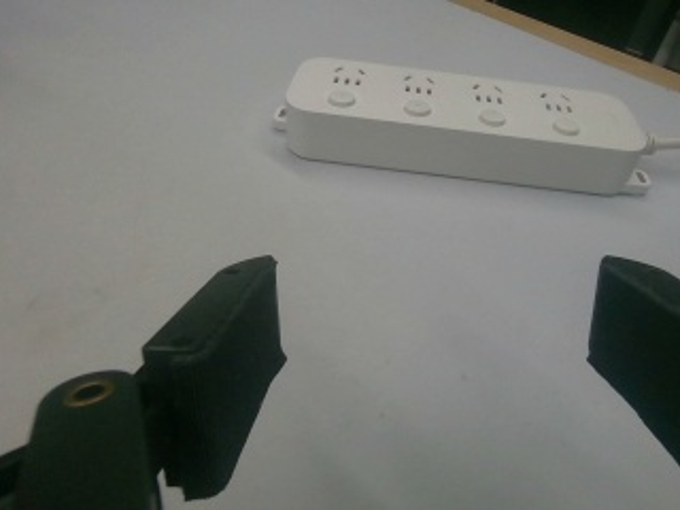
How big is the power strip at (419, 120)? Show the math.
Real size ≈ 19.4 cm
Endpoints: (285, 104), (645, 148)
Size in pixels = sqrt((645 - 285)^2 + (148 - 104)^2) = 363 px
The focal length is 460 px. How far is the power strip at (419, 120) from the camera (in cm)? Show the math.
Distance from the camera = focal length * real size / size in pixels = 460 * 19.4 / 363 = 24.6 cm
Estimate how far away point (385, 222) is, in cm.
23.3
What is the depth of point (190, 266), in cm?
20.2
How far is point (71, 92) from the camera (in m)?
0.291
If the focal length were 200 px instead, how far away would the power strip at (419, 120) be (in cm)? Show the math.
Distance from the camera = focal length * real size / size in pixels = 200 * 19.4 / 363 = 10.7 cm
